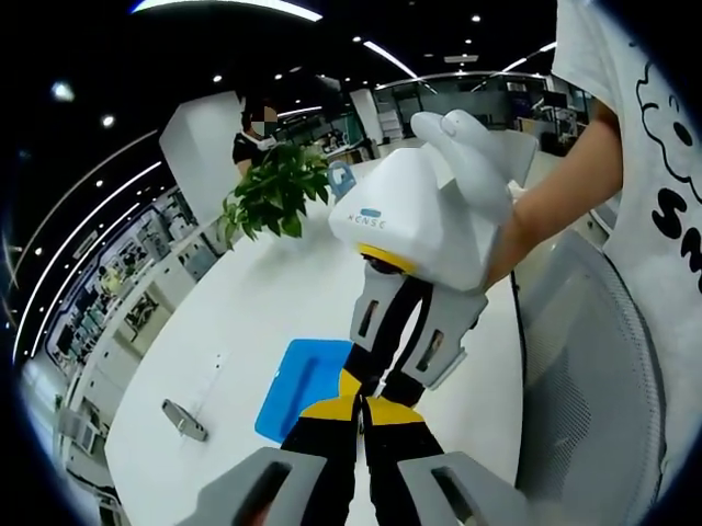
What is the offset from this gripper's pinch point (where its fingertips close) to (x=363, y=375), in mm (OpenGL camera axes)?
(-4, -7, -38)

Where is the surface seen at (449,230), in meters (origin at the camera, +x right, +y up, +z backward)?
(0.032, 0.020, -0.082)

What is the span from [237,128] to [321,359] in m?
3.36

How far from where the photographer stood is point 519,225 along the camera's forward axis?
0.15 meters

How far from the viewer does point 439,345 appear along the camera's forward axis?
0.13 metres

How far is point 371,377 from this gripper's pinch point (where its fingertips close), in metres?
0.04

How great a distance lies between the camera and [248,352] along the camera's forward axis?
44.5 cm

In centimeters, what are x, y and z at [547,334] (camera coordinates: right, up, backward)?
(25.7, -7.3, -24.3)

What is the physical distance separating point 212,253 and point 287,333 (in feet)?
11.10

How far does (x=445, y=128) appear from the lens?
0.07 metres

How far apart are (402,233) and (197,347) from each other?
0.68 metres

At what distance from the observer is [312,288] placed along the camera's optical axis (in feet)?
1.78

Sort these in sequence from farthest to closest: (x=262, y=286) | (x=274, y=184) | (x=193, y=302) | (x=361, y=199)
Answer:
(x=193, y=302)
(x=262, y=286)
(x=274, y=184)
(x=361, y=199)

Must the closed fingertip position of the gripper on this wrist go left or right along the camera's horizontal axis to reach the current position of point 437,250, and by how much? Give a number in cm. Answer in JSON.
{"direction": "right", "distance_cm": 2.3}

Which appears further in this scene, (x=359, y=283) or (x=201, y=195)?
(x=201, y=195)

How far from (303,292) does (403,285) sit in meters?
0.44

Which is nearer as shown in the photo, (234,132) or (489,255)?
(489,255)

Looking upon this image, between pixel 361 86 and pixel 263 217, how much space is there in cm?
522.0

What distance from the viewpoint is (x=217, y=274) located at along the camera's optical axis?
844 millimetres

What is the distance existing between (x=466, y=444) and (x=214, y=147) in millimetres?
3345

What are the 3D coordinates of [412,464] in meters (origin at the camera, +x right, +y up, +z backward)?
(0.014, -0.052, -0.050)

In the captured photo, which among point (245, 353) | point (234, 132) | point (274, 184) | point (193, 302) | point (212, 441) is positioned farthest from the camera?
point (234, 132)

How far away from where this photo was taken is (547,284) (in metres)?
0.27

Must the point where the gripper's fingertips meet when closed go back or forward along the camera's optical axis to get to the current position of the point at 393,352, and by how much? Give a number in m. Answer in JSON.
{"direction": "forward", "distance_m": 0.049}

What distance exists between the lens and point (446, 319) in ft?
0.41

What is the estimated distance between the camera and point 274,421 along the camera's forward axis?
279 millimetres

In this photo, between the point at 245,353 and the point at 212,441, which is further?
the point at 245,353
